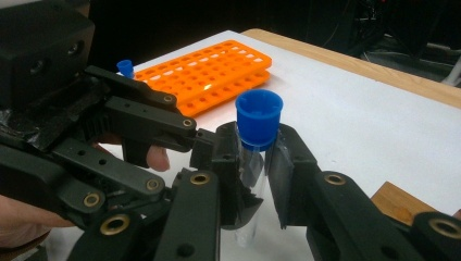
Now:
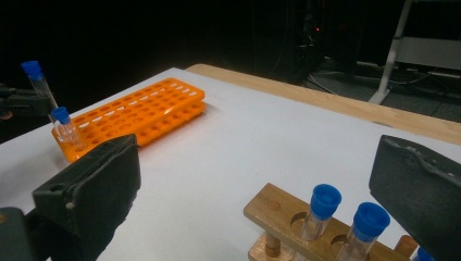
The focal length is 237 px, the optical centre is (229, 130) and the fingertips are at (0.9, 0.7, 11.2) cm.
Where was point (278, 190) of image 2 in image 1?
[405, 194]
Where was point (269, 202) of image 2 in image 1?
[394, 208]
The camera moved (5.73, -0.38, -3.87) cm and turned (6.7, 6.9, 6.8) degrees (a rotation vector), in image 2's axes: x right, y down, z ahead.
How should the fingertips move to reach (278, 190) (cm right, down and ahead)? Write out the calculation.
In image 1: (405, 194)
Lens distortion: small
Corrected for the turn = (405, 194) rotated by (-6.7, -6.9, -6.8) degrees = (376, 199)
Shift in x = 376 - 278 = 98 px
Pixels from centre = 376 - 229 = 147 px
Depth = (focal length * move right - pixels from centre * move ahead) / shift = (237 * 5.73 - 147 * (-3.87)) / 98 = (1358.01 - (-568.89)) / 98 = 1926.9 / 98 = 19.7 cm
Right of the camera = (x - centre x) * depth / focal length = (278 - 229) * 19.7 / 237 = 4.1 cm
Down from the camera = (y - centre y) * depth / focal length = (190 - 130) * 19.7 / 237 = 5.0 cm
Offset = (right, down, depth) - fingertips = (4.1, 5.0, 19.7) - (0.9, 0.7, 11.2) = (3.2, 4.3, 8.5) cm
Is that point where the fingertips would close? no
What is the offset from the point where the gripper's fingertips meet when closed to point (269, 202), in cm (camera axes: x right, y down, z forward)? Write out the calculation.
In image 1: (394, 208)
Lens distortion: small
Corrected for the turn = (394, 208) rotated by (-6.7, -6.9, -6.8) degrees = (369, 215)
Shift in x = 369 - 269 = 100 px
Pixels from centre = 369 - 229 = 140 px
Depth = (focal length * move right - pixels from centre * move ahead) / shift = (237 * 5.73 - 140 * (-3.87)) / 100 = (1358.01 - (-541.8)) / 100 = 1899.81 / 100 = 19.0 cm
Right of the camera = (x - centre x) * depth / focal length = (269 - 229) * 19.0 / 237 = 3.2 cm
Down from the camera = (y - centre y) * depth / focal length = (202 - 130) * 19.0 / 237 = 5.8 cm
Offset = (right, down, depth) - fingertips = (3.2, 5.8, 19.0) - (0.9, 0.7, 11.2) = (2.3, 5.1, 7.8) cm
Is that point where the fingertips would close? no
